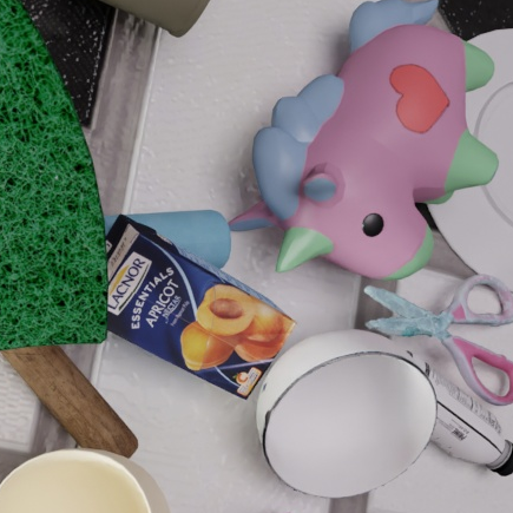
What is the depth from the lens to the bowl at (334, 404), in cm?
69.6
